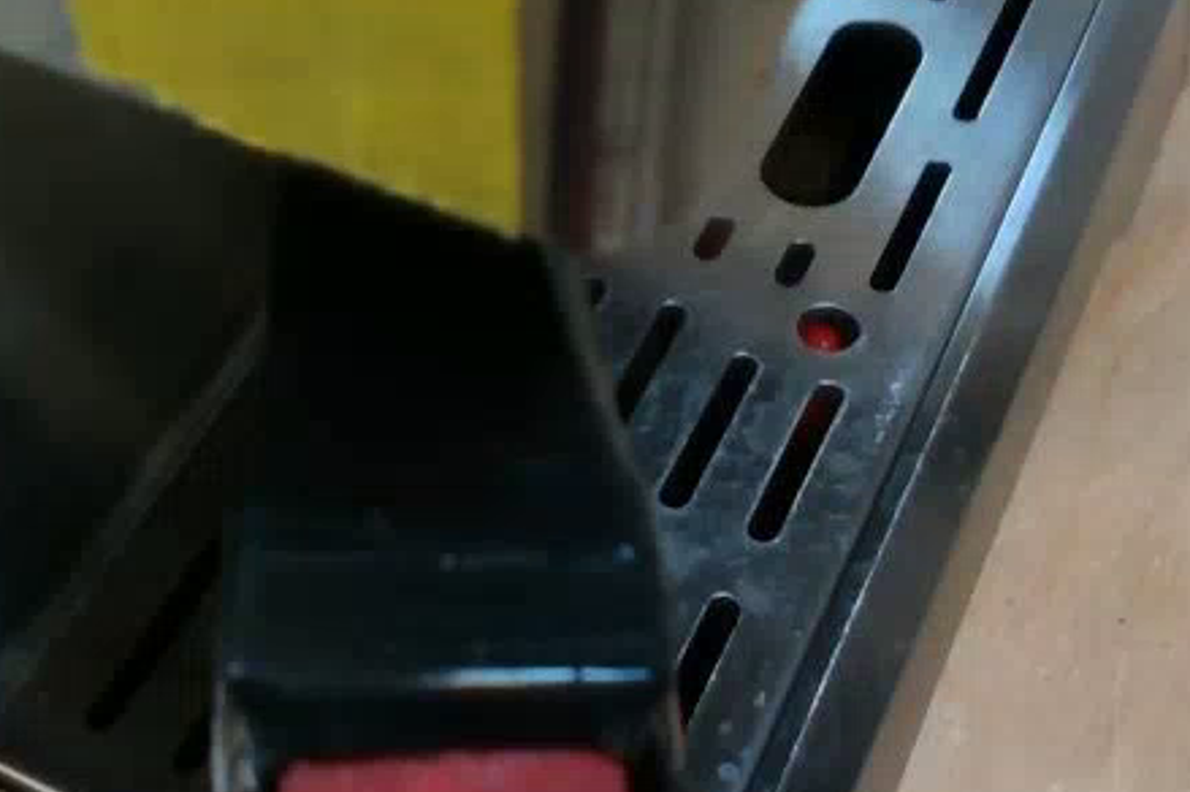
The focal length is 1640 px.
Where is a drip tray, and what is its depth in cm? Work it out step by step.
Pixel: (830, 351)
Edges: (612, 262), (1031, 426)
Size in the image = sqrt((1031 - 612)^2 + (426 - 262)^2) = 450 px
Real size: about 8.3 cm
Depth = focal length * real size / size in the image = 1640 * 8.3 / 450 = 30.2 cm
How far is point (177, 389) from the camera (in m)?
0.29
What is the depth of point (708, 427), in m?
0.29
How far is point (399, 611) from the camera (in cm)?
9.3
